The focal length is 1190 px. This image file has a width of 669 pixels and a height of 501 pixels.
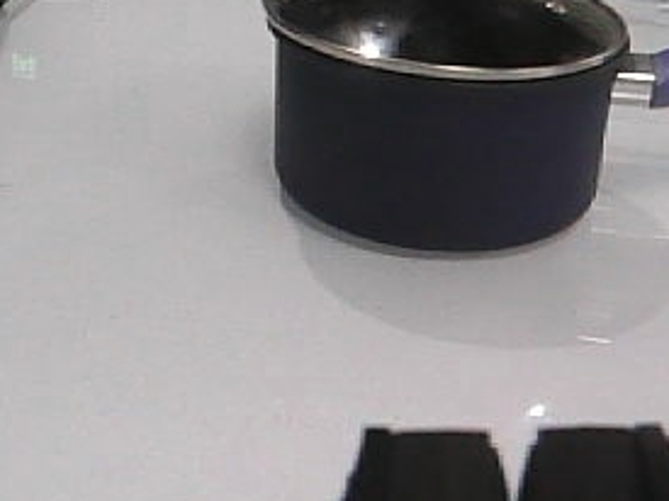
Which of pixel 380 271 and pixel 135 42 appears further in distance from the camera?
pixel 135 42

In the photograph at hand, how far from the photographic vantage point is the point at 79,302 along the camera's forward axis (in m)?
0.490

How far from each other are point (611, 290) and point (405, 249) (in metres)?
0.094

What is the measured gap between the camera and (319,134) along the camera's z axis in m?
0.533

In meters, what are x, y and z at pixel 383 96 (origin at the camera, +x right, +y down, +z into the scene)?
(0.020, -0.065, 0.500)

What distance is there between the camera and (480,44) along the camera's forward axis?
0.531 m

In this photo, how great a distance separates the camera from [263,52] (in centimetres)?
75.5

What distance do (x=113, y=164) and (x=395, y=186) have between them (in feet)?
0.515

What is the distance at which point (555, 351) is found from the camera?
0.473m

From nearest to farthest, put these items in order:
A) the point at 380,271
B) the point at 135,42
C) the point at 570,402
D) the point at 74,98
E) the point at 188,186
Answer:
1. the point at 570,402
2. the point at 380,271
3. the point at 188,186
4. the point at 74,98
5. the point at 135,42

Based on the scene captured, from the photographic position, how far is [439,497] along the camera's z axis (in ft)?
0.336

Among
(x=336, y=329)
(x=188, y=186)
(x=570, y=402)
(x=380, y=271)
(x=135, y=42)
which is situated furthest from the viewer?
(x=135, y=42)

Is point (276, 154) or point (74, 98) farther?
point (74, 98)

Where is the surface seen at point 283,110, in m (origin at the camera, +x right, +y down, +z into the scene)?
(-0.023, -0.065, 0.557)

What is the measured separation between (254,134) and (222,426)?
0.823 ft

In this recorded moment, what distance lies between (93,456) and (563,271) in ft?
0.732

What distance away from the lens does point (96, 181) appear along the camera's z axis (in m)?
0.587

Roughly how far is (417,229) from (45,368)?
16.8 cm

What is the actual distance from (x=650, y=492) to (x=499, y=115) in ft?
1.342

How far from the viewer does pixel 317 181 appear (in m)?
0.548

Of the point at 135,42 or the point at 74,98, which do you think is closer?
the point at 74,98

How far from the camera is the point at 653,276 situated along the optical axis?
530mm

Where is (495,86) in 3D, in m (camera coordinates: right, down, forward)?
(0.066, -0.068, 0.492)
